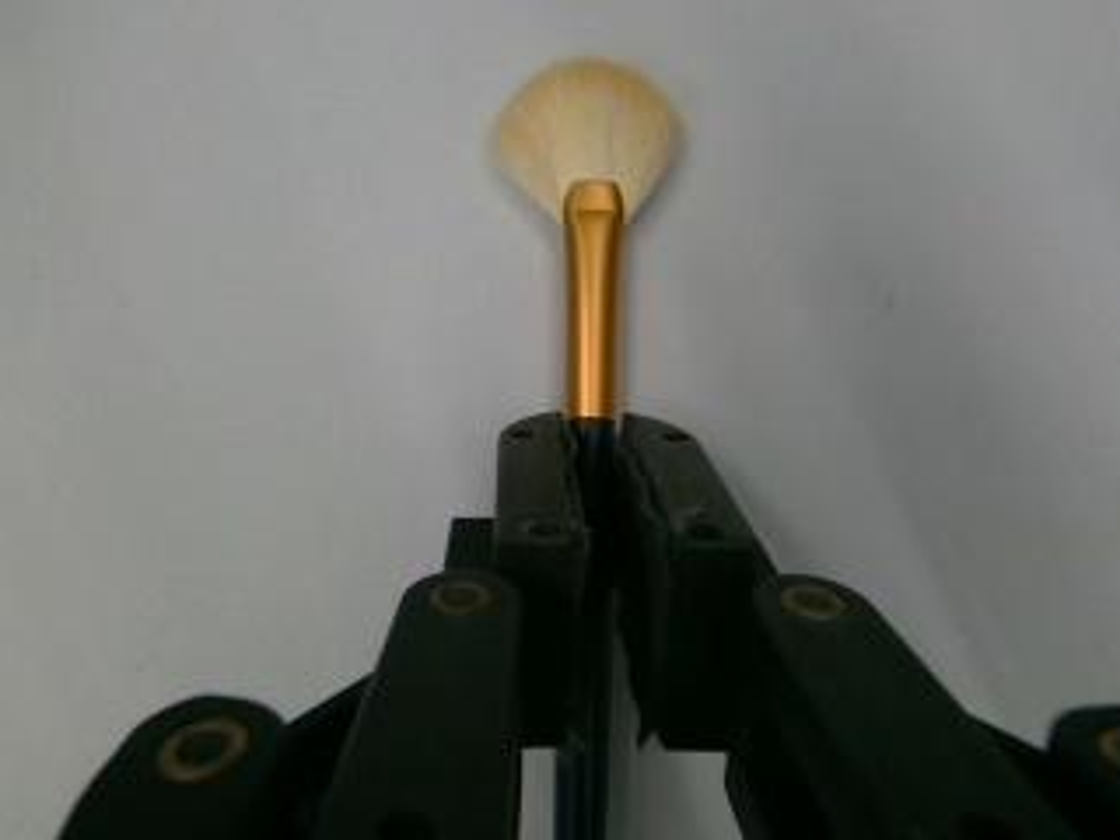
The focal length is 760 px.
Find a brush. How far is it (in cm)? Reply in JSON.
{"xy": [582, 127], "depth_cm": 9.0}
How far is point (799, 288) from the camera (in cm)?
11.2
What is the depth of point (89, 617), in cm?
11.0
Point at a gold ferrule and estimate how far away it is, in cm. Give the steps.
Position in the image: (593, 201)
Endpoints: (593, 183), (593, 414)
Size in pixels = 414 - 183 = 231 px
Actual size: about 2.7 cm
Distance from the camera = focal length * actual size / size in pixels = 760 * 2.7 / 231 = 8.9 cm
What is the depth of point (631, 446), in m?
0.087
